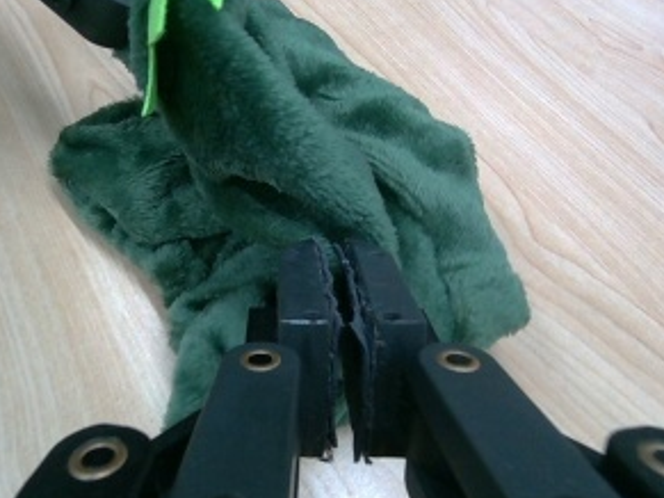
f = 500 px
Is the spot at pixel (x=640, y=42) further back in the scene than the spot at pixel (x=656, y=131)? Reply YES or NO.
YES.
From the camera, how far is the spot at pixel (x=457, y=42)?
285 mm.
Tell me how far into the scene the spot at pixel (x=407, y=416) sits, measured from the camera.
76 mm.
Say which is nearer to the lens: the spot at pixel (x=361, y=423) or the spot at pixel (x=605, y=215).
The spot at pixel (x=361, y=423).
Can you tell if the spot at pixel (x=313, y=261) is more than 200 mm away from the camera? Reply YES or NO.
NO.
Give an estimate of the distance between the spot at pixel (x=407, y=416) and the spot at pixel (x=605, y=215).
189 mm.
